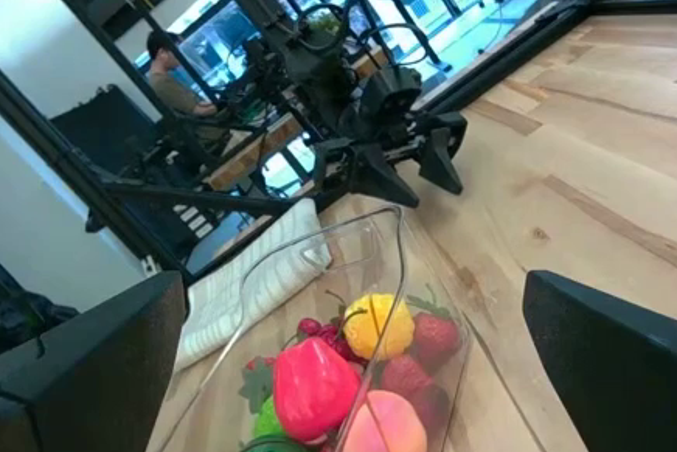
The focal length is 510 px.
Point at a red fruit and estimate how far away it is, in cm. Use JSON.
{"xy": [404, 376], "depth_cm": 33.0}
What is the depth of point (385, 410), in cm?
29.0
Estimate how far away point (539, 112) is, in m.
0.57
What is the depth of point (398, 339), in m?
0.34
